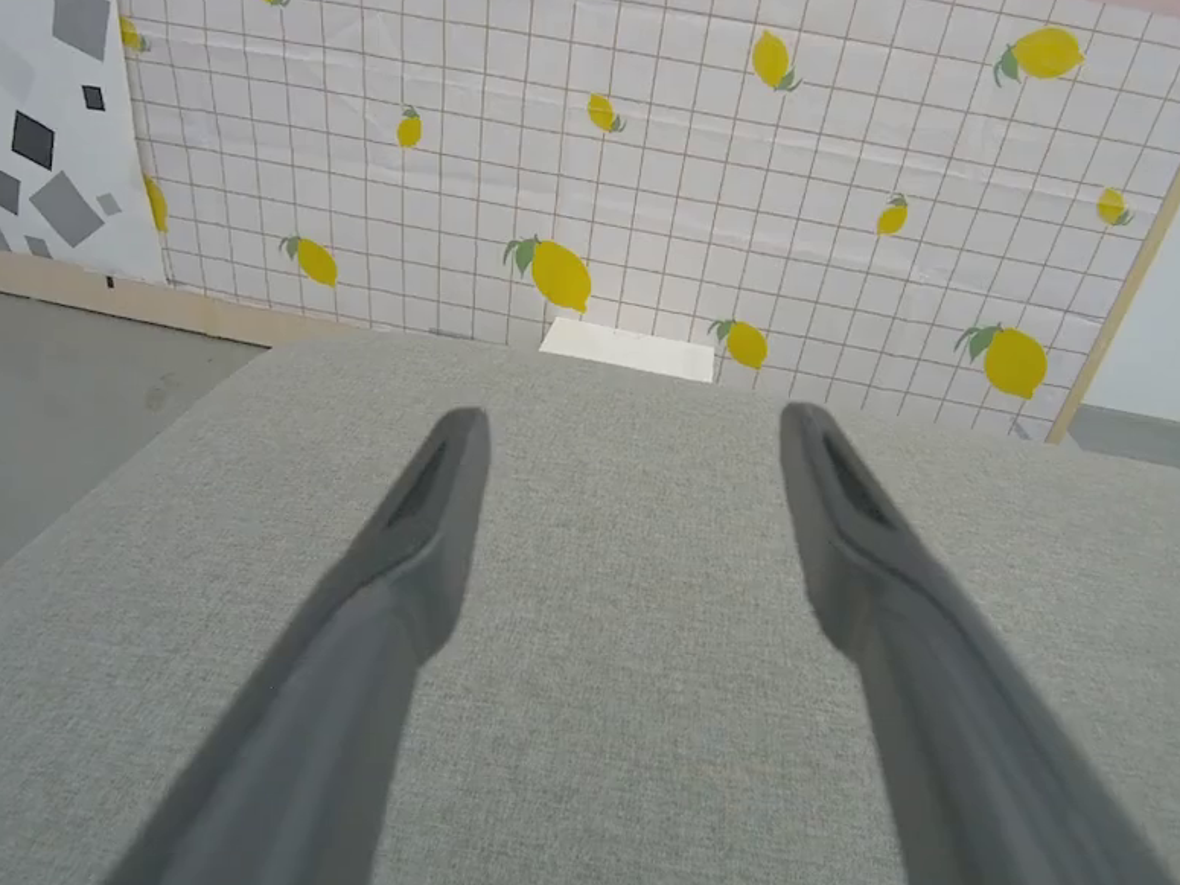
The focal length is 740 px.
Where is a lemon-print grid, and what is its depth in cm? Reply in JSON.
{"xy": [717, 207], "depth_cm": 88.6}
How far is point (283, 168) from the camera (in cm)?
94.0
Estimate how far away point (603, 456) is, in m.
0.374
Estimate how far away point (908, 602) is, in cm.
7.3
